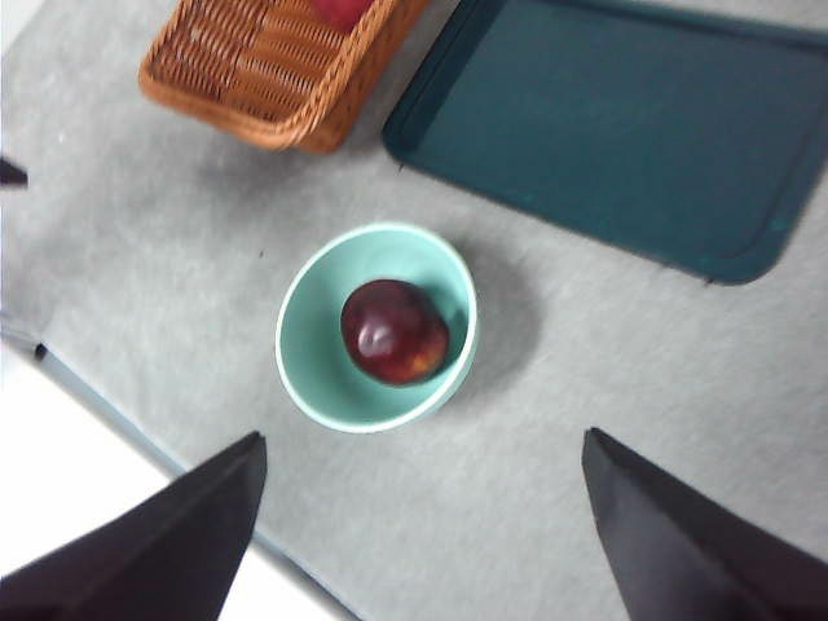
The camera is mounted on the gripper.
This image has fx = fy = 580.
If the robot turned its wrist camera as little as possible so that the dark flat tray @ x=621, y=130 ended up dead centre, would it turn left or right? right
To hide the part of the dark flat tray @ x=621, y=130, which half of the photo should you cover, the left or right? right
